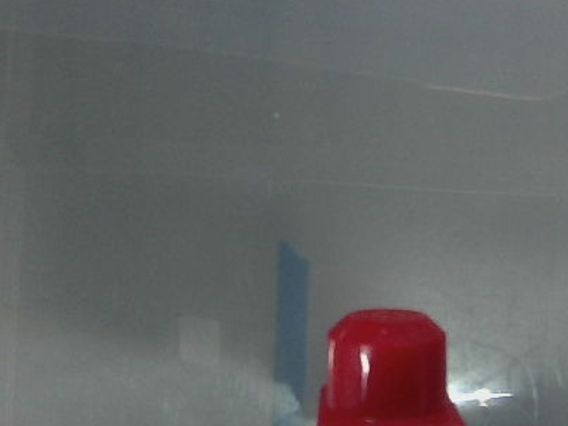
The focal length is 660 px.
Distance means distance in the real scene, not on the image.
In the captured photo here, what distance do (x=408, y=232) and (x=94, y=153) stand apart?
0.099 m

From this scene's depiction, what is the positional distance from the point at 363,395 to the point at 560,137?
0.117 m

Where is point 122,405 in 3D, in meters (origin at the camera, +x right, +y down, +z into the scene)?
(-0.049, 0.059, 0.205)

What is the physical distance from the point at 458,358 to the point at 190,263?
3.55 inches

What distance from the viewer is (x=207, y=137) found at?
20.3 cm

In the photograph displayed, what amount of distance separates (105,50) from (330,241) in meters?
0.088

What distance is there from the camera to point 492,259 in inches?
8.07

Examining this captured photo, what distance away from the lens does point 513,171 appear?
8.04 inches

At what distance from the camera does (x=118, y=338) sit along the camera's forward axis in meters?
0.205

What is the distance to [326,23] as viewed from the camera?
0.663 feet

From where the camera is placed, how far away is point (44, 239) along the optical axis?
0.667ft

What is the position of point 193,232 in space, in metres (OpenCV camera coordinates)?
(-0.027, 0.006, 0.204)

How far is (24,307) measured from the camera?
20.4 centimetres

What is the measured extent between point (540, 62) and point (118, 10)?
131 mm

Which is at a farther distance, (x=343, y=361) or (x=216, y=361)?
(x=216, y=361)

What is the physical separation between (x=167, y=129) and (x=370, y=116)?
62 mm

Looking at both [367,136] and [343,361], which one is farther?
[367,136]

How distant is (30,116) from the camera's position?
202 mm

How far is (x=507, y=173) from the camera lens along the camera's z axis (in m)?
0.204

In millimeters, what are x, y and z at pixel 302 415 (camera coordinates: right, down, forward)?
(6, 64, 206)
